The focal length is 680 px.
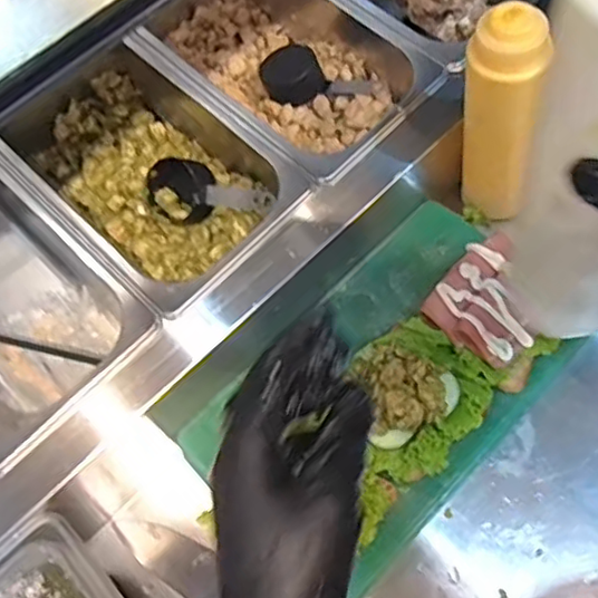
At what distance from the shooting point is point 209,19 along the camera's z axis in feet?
2.515

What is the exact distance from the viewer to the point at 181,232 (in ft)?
2.178

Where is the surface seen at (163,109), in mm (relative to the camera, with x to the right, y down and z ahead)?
(-143, -202, 732)

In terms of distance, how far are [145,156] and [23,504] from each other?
353 millimetres

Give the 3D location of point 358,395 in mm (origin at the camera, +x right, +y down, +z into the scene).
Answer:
(29, 46, 322)

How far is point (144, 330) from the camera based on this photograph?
56.7 centimetres

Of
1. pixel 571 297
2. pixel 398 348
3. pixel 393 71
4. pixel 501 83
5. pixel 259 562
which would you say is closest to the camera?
pixel 259 562

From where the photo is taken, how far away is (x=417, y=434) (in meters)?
0.523

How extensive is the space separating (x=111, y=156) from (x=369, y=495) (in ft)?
1.452

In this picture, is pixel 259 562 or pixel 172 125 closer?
pixel 259 562

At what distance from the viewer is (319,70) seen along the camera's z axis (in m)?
0.706

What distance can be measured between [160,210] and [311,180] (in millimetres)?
154

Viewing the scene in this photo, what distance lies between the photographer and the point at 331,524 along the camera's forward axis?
28.3 cm

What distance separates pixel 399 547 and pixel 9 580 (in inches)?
11.46

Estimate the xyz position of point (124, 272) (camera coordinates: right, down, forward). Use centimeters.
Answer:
(-14.6, -2.2, 58.6)

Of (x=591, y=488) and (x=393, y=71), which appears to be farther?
(x=393, y=71)

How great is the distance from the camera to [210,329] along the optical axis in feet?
1.881

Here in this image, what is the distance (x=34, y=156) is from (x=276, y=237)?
1.003 ft

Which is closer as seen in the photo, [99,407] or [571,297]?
[571,297]

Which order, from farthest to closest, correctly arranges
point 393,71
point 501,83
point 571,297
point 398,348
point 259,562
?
point 393,71 > point 398,348 > point 501,83 > point 571,297 > point 259,562

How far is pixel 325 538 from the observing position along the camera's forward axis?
0.280 meters

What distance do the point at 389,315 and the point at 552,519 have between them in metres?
0.218

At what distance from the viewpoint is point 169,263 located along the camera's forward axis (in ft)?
2.047
